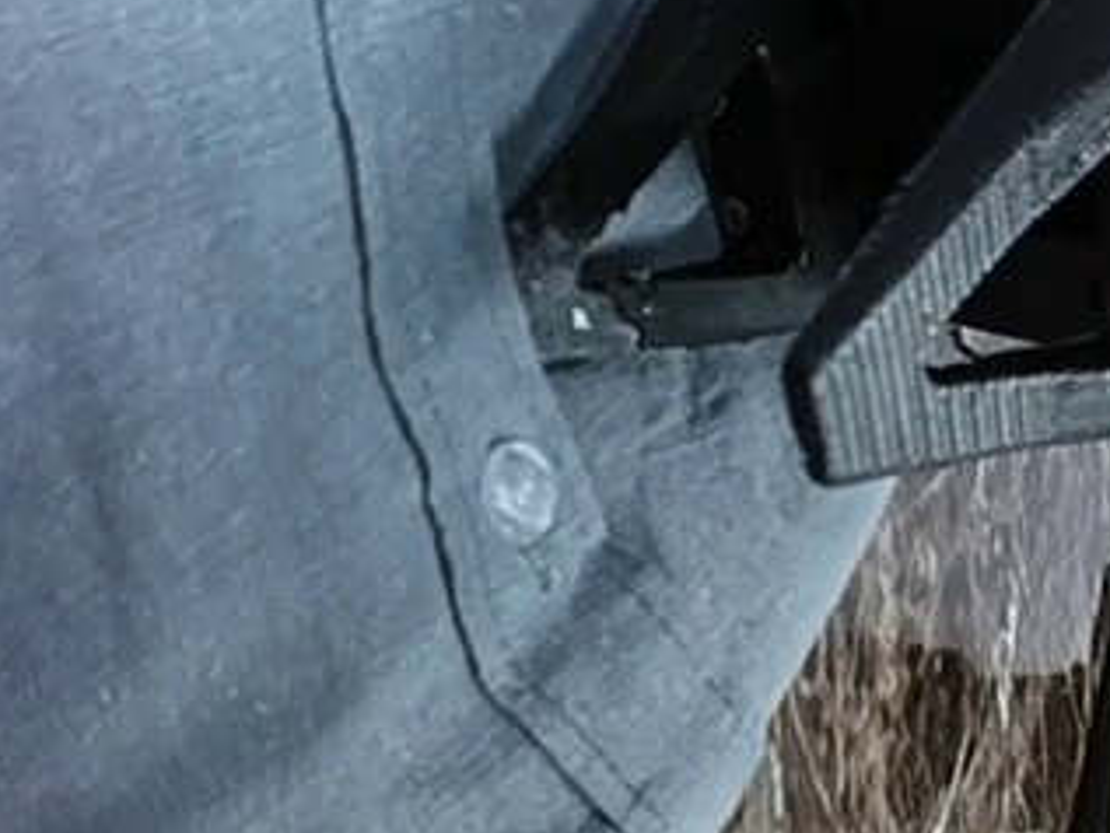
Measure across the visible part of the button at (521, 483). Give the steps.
Physical size: about 1.3 cm
Endpoints: (521, 442), (521, 544)
Size in pixels = 544 - 442 = 102 px
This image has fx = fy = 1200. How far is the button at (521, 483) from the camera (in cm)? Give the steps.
Distance = focal length * physical size / size in pixels = 1200 * 1.3 / 102 = 15.3 cm
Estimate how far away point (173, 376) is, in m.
0.112
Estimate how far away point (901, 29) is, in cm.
17.8
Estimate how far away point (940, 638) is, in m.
0.305
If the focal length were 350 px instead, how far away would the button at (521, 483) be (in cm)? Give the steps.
Distance = focal length * physical size / size in pixels = 350 * 1.3 / 102 = 4.5 cm
